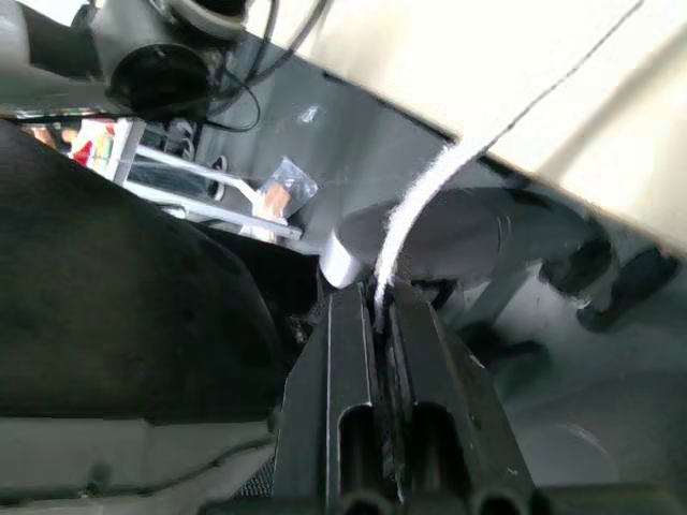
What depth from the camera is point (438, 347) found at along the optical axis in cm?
7.1

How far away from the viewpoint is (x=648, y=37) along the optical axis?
0.428 ft

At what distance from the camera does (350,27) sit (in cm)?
26.6

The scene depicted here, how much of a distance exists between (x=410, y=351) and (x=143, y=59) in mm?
283

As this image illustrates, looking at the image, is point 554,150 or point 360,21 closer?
point 554,150

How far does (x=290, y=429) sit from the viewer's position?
62 mm

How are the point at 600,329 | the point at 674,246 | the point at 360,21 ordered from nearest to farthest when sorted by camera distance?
the point at 674,246 < the point at 360,21 < the point at 600,329

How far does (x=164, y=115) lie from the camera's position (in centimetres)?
29.4

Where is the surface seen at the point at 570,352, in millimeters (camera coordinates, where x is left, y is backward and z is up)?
(-441, -804, -172)

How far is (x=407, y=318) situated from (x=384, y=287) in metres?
0.01

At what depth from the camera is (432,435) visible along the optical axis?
0.202 ft

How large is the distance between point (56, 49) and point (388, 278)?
0.917ft

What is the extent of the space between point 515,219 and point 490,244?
0.183 feet

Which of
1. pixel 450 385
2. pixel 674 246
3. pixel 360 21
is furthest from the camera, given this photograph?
pixel 360 21

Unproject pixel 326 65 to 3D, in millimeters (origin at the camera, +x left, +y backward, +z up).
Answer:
(11, -279, 132)

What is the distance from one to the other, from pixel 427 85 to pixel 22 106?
244mm

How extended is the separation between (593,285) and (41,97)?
713 millimetres

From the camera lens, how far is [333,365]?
69 millimetres

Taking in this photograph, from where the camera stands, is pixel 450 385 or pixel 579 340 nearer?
pixel 450 385

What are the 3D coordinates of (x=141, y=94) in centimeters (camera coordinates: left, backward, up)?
(13.5, -27.9, 11.3)

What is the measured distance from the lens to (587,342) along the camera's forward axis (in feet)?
2.59

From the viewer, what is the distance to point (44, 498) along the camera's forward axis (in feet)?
0.56
